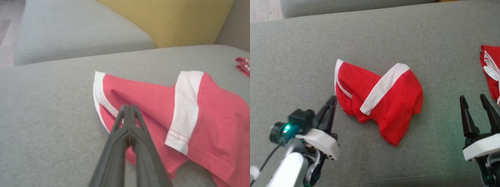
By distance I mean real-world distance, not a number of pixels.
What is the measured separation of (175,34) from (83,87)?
517 mm

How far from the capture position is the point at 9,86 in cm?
26.4

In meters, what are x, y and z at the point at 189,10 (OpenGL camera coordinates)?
(0.250, 0.325, -0.548)

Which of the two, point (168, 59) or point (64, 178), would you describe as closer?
point (64, 178)

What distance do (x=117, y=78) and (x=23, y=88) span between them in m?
0.182

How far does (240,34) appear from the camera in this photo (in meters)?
0.639

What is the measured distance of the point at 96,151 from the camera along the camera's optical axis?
178mm

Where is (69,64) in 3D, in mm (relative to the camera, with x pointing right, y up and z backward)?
(-133, 69, -345)

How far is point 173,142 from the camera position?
14.8 centimetres

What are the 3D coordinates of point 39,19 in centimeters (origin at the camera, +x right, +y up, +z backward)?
(-38.5, 33.9, -65.3)

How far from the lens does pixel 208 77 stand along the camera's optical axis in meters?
0.220

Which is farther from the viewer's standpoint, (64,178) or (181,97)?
(181,97)

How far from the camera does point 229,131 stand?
160 millimetres

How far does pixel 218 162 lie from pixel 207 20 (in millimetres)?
647

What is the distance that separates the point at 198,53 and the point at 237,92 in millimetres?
196

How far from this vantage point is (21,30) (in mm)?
589

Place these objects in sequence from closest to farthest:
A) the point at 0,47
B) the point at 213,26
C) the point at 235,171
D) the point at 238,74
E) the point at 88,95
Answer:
the point at 235,171
the point at 88,95
the point at 238,74
the point at 213,26
the point at 0,47

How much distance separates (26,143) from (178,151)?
0.613 ft

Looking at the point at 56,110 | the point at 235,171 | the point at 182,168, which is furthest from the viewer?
the point at 56,110

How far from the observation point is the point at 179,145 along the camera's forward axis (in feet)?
0.481

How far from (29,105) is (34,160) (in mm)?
98

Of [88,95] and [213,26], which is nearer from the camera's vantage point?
[88,95]

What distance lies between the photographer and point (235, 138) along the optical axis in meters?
0.155
